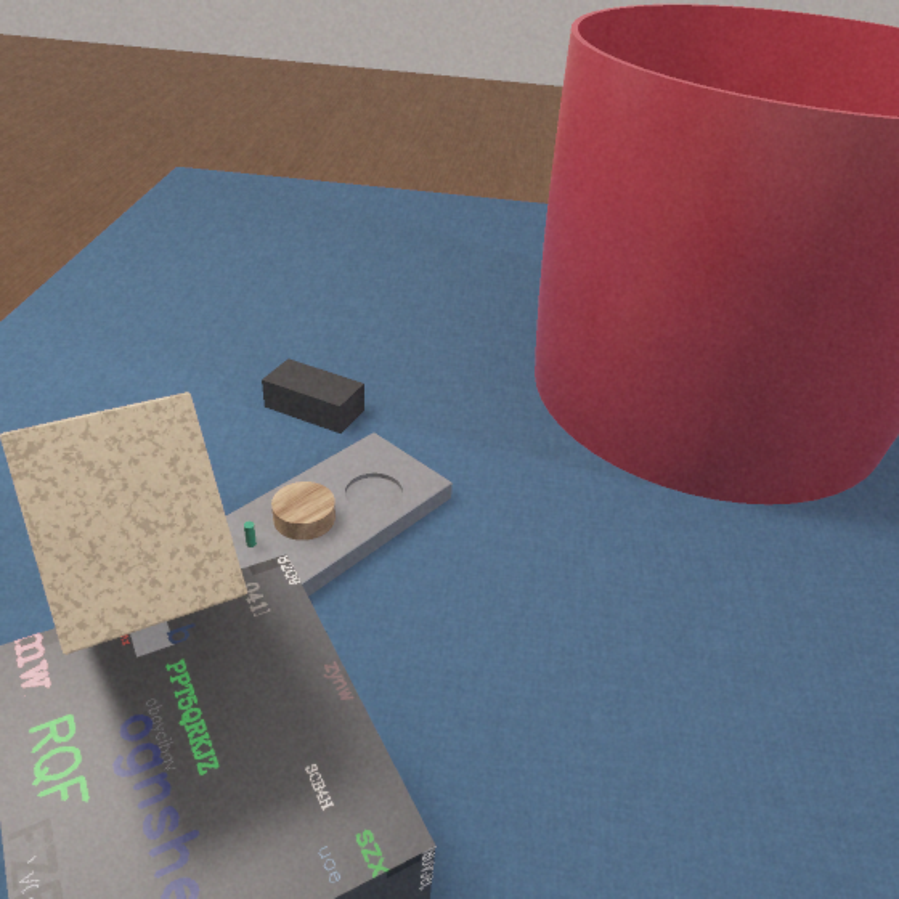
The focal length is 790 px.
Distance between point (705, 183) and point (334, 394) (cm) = 22.7
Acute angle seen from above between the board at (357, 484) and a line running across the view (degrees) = 48
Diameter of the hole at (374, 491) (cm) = 3.0
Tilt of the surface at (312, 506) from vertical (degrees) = 90
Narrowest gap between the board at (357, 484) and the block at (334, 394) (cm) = 2.2
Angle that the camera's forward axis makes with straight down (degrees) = 52
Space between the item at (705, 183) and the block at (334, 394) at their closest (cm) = 11.0
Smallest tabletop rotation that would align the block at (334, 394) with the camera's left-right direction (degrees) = 25
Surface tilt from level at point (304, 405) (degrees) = 90
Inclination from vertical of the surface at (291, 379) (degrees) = 89
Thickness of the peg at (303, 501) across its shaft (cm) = 3.0
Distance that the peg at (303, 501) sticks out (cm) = 1.1
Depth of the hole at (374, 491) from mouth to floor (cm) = 0.3
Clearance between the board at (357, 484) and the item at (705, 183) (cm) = 9.1
